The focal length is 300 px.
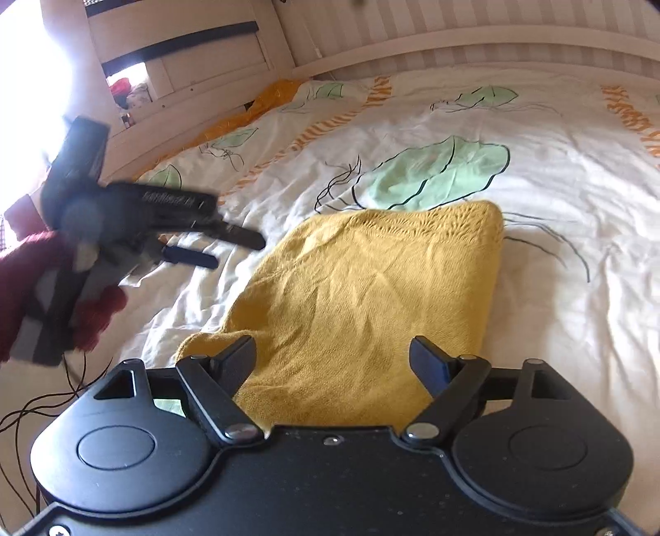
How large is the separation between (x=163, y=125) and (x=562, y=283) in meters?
1.167

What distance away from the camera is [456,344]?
161mm

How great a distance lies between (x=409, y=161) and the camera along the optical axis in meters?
0.476

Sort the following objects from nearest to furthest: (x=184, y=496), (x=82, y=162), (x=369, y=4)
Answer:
1. (x=184, y=496)
2. (x=82, y=162)
3. (x=369, y=4)

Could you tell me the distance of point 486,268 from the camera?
0.191m

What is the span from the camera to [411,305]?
0.629ft

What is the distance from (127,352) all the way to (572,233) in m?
0.465

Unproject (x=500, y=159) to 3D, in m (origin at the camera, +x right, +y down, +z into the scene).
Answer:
(0.231, -0.152, 0.364)

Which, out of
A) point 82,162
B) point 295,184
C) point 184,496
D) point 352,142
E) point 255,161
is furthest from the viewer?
point 255,161

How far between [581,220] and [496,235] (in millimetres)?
118

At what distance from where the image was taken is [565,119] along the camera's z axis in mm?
445

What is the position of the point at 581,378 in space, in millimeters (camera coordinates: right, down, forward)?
(142, 62, 125)

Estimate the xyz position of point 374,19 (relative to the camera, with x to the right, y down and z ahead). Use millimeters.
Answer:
(163, -1002, 929)

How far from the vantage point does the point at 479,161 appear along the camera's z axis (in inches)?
14.85

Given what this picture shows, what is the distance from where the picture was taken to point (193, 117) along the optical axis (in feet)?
3.163

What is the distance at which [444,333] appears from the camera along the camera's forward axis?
0.551 ft

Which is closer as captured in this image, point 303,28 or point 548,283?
point 548,283

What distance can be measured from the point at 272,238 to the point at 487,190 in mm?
272

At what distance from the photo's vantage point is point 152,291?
35.9cm

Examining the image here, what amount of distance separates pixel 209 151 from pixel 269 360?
0.733 metres

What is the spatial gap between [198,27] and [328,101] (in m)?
0.648

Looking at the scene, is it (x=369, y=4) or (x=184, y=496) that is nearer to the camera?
(x=184, y=496)

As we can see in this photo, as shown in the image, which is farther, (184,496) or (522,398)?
(522,398)
